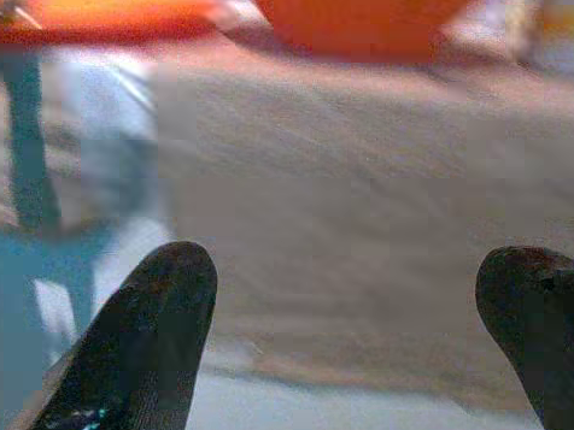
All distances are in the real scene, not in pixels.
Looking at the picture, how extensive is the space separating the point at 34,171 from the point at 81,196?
2.6 cm

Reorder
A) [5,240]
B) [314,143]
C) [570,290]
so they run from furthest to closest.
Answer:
1. [5,240]
2. [314,143]
3. [570,290]

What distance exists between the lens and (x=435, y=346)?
27.8cm

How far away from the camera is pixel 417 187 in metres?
0.231

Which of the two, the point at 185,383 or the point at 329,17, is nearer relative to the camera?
the point at 185,383

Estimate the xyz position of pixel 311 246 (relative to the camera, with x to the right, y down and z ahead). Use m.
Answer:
(0.013, 0.017, 0.259)

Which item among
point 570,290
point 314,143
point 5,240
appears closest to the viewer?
point 570,290

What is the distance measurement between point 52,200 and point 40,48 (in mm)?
80

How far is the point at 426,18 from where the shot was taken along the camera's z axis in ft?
0.766

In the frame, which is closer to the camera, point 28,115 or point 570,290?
point 570,290

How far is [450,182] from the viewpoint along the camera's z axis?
227mm

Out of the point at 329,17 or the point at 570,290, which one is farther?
the point at 329,17

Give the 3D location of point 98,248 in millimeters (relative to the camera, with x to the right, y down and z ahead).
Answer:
(-118, 21, 309)

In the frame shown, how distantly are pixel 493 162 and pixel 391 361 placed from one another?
0.456ft

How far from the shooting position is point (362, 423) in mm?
332

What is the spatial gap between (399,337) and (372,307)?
1.08 inches

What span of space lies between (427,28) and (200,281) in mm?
200

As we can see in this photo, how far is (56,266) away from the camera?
0.324 metres

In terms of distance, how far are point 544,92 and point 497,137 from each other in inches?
1.52

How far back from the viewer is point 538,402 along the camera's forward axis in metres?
0.082

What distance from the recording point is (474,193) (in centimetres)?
22.7

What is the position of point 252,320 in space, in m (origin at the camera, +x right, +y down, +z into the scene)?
(-0.021, 0.065, 0.298)

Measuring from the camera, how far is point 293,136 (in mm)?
231
